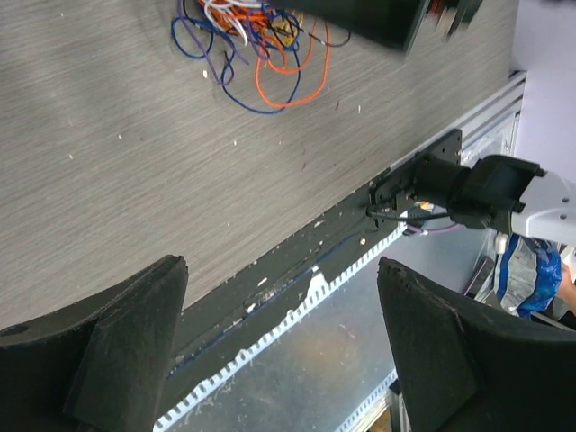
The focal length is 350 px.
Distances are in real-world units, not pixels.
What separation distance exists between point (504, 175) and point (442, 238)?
0.258m

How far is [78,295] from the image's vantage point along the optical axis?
0.274 metres

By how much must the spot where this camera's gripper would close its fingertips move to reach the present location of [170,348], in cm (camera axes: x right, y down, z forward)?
(-4.0, 2.9, -2.1)

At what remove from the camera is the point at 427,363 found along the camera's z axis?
0.315ft

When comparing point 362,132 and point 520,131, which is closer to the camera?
point 362,132

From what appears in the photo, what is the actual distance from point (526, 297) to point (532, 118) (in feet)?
1.502

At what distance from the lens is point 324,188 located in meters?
0.402

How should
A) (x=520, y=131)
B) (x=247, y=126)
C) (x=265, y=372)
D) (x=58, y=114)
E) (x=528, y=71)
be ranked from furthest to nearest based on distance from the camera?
(x=520, y=131), (x=528, y=71), (x=265, y=372), (x=247, y=126), (x=58, y=114)

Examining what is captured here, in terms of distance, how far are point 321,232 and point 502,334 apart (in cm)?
36.3

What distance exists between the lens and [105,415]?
8.1 cm

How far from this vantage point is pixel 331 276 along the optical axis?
0.469 metres

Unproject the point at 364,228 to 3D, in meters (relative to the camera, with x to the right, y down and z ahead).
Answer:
(0.102, 0.014, 0.476)

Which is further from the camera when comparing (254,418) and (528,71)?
(528,71)

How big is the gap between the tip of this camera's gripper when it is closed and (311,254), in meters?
0.285

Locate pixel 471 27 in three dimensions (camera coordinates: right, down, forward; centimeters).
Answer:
(24.3, -25.4, 46.6)

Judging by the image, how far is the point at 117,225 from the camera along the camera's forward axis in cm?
27.4

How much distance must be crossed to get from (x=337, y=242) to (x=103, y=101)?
307 millimetres

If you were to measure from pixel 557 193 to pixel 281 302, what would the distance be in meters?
0.323

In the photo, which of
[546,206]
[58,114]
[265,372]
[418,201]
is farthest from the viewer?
[418,201]

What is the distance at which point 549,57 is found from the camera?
57.2 cm

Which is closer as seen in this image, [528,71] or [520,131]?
[528,71]

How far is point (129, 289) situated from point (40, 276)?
0.203 metres

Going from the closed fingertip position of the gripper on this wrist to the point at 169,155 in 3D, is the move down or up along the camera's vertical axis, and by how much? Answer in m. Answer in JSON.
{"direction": "up", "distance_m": 0.068}

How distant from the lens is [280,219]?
14.88 inches

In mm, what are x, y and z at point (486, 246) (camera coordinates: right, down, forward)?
(445, 63, 791)

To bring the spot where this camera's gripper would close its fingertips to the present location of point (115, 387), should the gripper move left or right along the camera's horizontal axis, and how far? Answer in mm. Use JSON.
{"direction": "left", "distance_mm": 39}

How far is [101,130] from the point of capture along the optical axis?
9.56 inches
